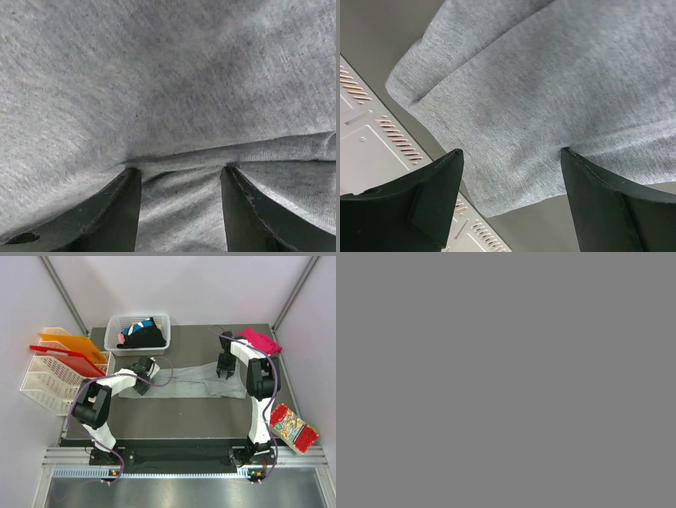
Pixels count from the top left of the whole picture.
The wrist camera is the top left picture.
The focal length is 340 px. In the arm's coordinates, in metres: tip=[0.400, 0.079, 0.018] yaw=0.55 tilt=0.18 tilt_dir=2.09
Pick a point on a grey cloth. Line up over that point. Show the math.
Grey cloth: pixel (172, 45)
Going straight down, the gripper lands at: (180, 171)
Offset right in the picture ≈ -0.003 m
Offset up in the picture ≈ 0.060 m
Picture right, in the arm's axes = (cos(yaw), sin(yaw)) = (cos(0.55), sin(0.55)) = (0.853, 0.523)
Picture up, in the arm's axes = (-sin(yaw), cos(yaw)) = (-0.523, 0.853)
Move = offset right × picture right + offset up × picture up = -0.003 × (0.853, 0.523) + 0.060 × (-0.523, 0.853) = (-0.034, 0.050) m
New position = tip + move = (0.400, 0.079) + (-0.034, 0.050) = (0.366, 0.129) m
Distance to move = √((-0.034)² + 0.050²) = 0.060 m
Lined up before moving (within 0.02 m)? 0.060 ≥ 0.02, so no
